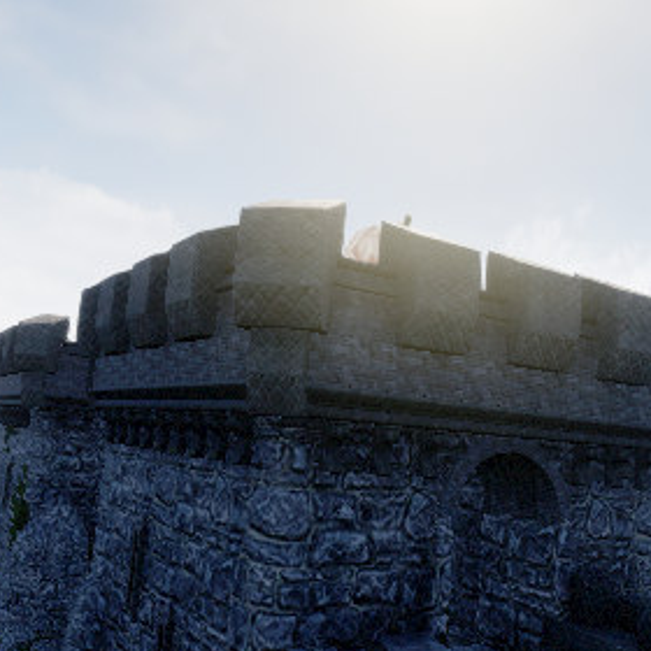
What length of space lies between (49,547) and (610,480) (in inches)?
821

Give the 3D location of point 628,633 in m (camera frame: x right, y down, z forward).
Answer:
(5.63, 5.73, 13.46)

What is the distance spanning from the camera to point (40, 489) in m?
28.5

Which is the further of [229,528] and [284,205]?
[229,528]

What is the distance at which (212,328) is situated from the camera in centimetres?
1315

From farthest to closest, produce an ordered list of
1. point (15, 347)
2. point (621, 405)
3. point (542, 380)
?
point (15, 347)
point (621, 405)
point (542, 380)

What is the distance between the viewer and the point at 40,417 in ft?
94.4

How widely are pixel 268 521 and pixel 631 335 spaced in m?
8.18

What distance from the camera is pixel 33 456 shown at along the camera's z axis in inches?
1123

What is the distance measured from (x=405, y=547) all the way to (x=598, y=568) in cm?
506

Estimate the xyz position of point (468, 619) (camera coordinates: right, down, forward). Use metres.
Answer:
(3.64, 7.46, 18.51)

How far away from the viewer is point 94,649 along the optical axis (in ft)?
57.6

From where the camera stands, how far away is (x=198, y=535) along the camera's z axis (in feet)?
44.8

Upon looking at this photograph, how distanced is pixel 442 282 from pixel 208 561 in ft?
20.9

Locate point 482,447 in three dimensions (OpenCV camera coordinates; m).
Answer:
(2.93, 2.30, 13.63)

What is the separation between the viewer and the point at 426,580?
42.1 feet

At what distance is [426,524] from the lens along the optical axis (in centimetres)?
1292

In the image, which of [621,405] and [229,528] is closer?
[229,528]

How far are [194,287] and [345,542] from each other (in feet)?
16.5

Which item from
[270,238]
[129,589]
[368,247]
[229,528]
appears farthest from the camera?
[368,247]

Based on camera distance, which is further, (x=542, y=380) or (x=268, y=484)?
(x=542, y=380)

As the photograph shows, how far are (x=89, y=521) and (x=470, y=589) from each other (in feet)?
54.8

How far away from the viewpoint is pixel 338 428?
38.6ft
